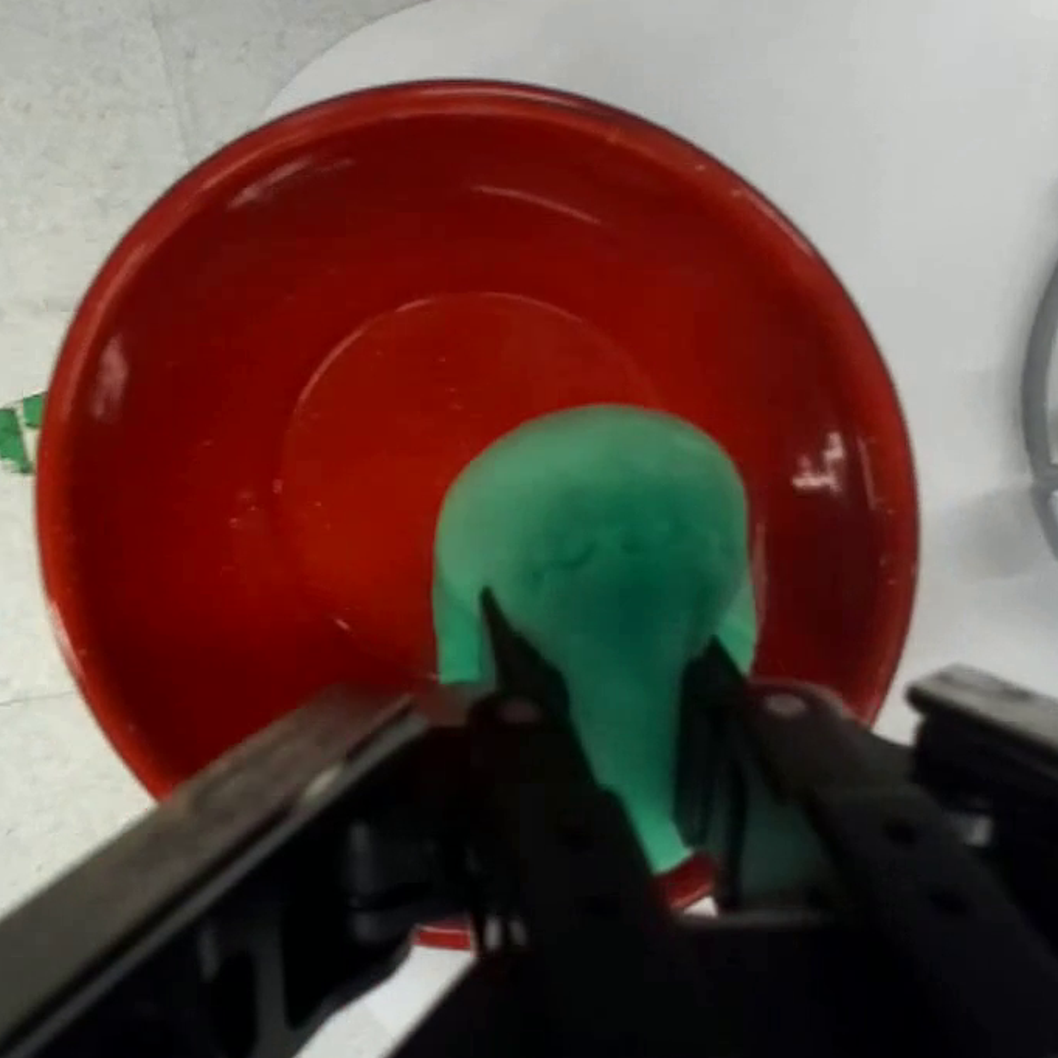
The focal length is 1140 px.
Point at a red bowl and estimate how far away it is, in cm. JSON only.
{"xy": [461, 258], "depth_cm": 22.4}
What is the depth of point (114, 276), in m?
0.204
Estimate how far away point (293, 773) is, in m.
0.115
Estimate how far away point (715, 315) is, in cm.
19.8
